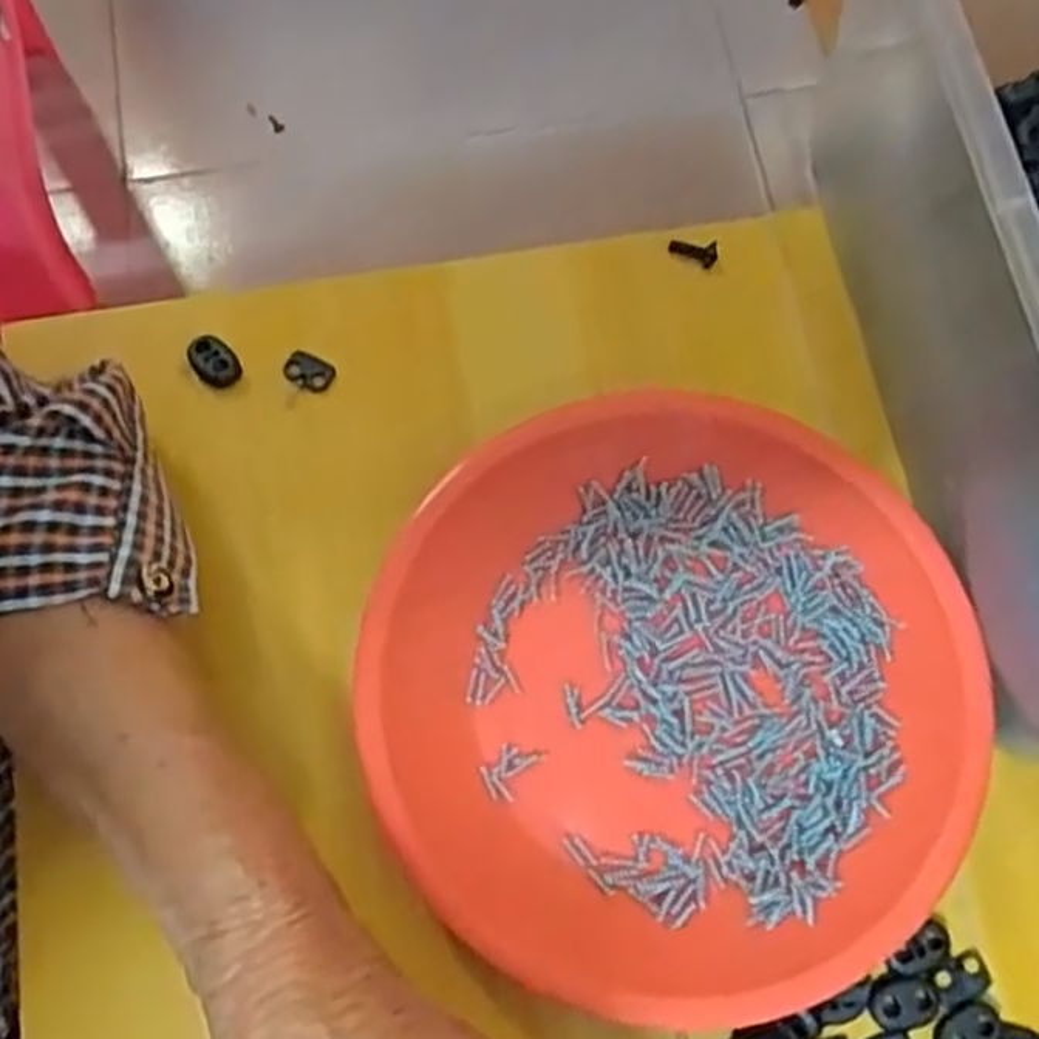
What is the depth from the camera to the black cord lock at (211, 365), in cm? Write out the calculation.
Edge pixels: (196, 337), (233, 387)
True size parallel to the image plane ≈ 2.3 cm
Apparent size = √((233 − 196)² + (387 − 337)²) = 62 px
Focal length ≈ 1060 px
Distance = focal length × true size ÷ apparent size = 1060 × 2.3 ÷ 62 = 39.3 cm
